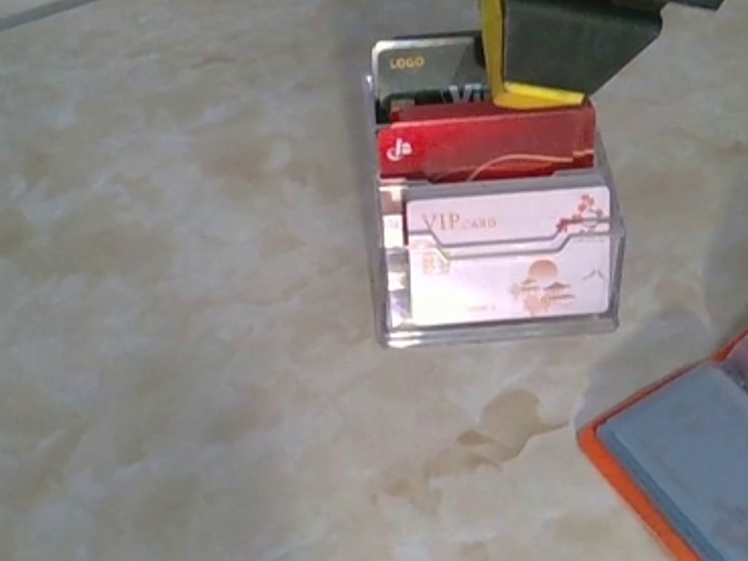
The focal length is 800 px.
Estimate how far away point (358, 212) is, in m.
0.41
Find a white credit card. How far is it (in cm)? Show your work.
Location: (525, 253)
Opposite edges: (411, 262), (612, 248)
Apparent size = √((612 - 411)² + (262 - 248)²) = 201 px
Actual size ≈ 8.6 cm
Depth = focal length · actual size / apparent size = 800 · 8.6 / 201 = 34.2 cm
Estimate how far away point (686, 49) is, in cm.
48.2
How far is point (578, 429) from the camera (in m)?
0.33
